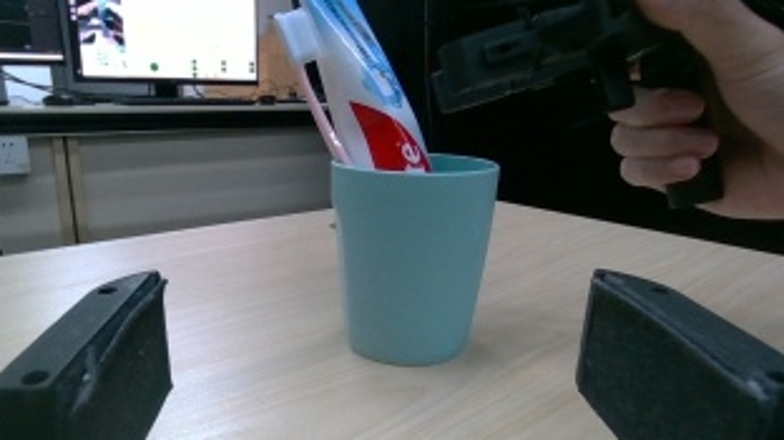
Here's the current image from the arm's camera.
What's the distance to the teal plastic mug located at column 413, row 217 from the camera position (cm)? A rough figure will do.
Its depth is about 25 centimetres.
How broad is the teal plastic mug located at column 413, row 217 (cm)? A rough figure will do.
It's about 7 centimetres across.
